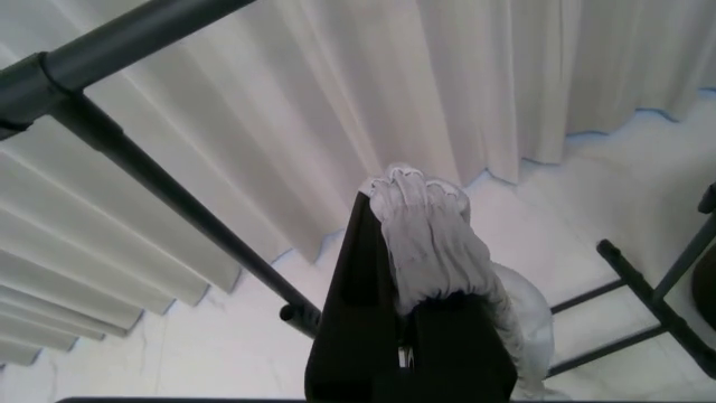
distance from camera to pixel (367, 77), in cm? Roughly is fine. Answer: Around 99 centimetres.
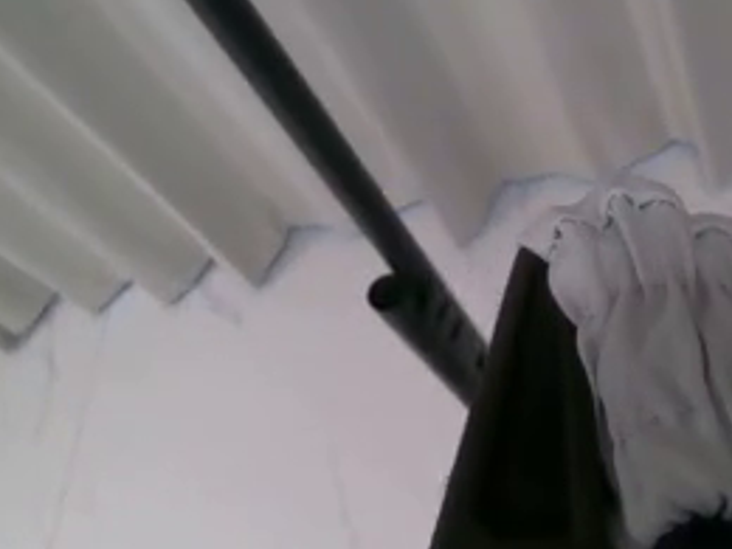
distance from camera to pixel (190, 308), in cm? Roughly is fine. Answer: Around 168 centimetres.
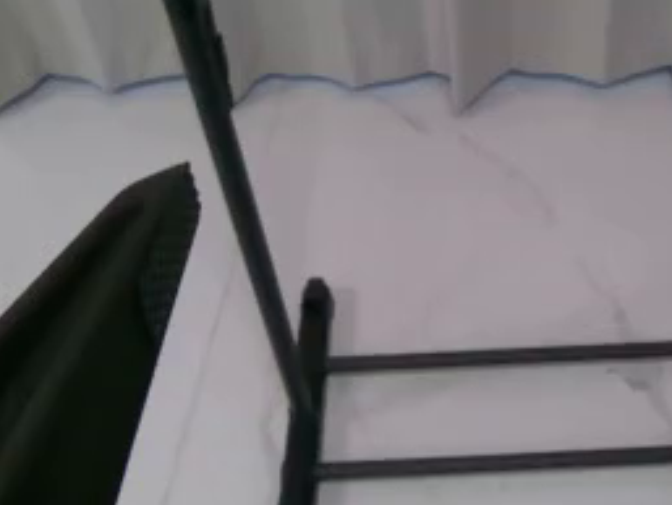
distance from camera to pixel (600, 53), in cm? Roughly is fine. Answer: Around 132 centimetres.
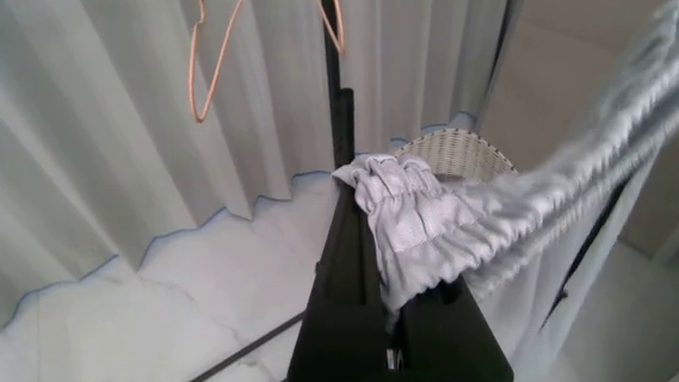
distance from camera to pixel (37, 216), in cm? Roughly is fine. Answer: Around 111 centimetres.
